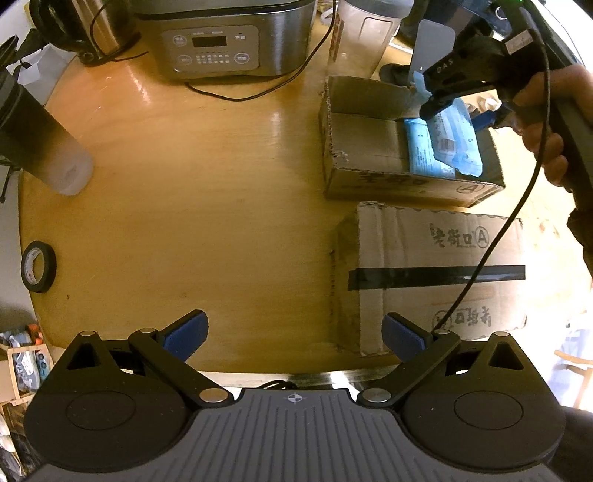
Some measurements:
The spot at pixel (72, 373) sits 5.4cm from the camera.
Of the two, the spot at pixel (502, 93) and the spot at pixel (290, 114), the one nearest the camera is the spot at pixel (502, 93).
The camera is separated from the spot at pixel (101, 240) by 29.1cm.
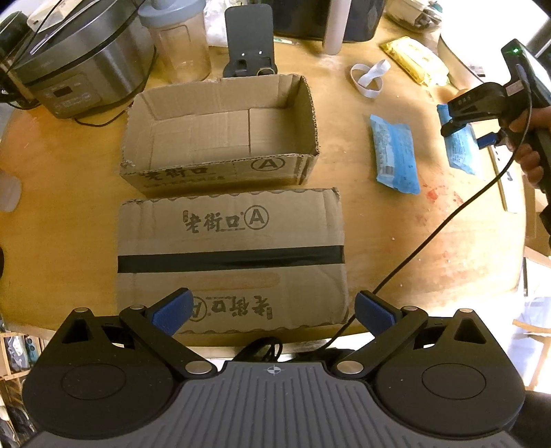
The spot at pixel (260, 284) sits 22.7cm from the camera.
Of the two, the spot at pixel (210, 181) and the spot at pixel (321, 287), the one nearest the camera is the spot at pixel (321, 287).
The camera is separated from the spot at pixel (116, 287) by 21.8cm.
